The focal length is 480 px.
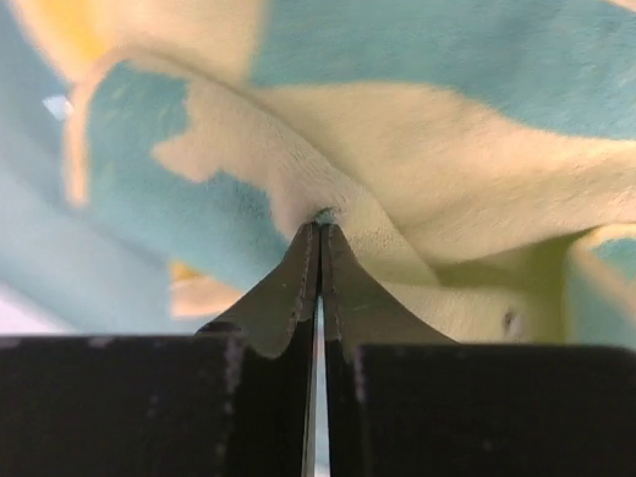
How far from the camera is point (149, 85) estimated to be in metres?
0.190

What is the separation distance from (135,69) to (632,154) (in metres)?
0.198

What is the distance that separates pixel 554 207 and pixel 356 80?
3.65 inches

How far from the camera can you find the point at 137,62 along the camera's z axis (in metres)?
0.191

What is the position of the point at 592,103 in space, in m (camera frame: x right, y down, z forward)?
(0.101, -0.050, 0.171)

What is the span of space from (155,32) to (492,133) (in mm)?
142

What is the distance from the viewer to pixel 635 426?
0.111ft

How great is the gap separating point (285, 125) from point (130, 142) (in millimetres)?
65

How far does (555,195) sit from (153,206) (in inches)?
6.41

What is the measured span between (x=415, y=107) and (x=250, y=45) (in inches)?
2.79

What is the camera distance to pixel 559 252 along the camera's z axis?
0.188 m

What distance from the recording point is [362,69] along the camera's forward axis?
187 millimetres

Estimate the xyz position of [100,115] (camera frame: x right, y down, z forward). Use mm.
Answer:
(-89, -51, 191)

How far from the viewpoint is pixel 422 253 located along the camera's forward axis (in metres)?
0.192

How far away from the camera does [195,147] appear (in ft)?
0.620

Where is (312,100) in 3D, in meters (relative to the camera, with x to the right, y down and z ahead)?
(-0.003, -0.056, 0.191)

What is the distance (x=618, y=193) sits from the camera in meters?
0.178

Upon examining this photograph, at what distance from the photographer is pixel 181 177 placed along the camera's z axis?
0.194 meters
